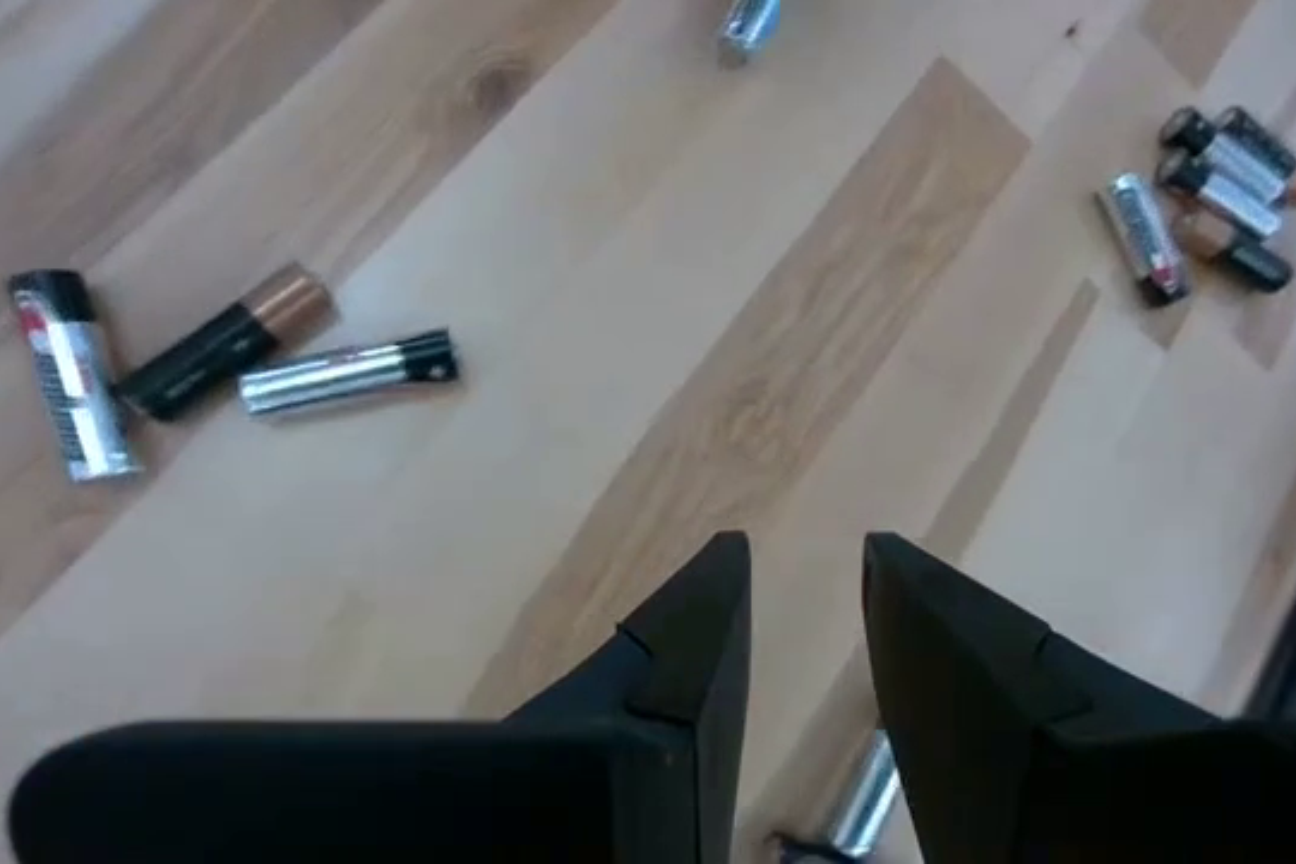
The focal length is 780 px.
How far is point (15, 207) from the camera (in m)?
0.18
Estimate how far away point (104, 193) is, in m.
0.19
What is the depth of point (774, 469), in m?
0.24
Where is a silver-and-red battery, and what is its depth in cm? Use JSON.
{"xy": [46, 291], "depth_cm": 17.9}
